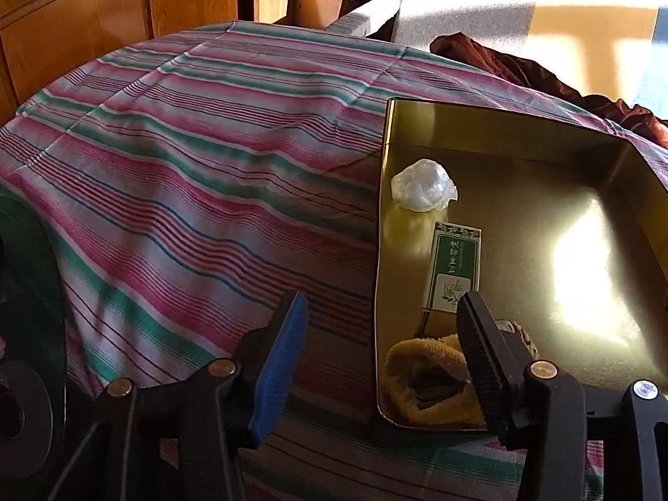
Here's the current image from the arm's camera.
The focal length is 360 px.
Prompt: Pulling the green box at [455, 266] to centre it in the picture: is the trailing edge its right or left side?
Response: Right

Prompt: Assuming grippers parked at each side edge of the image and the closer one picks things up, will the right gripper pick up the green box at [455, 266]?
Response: Yes

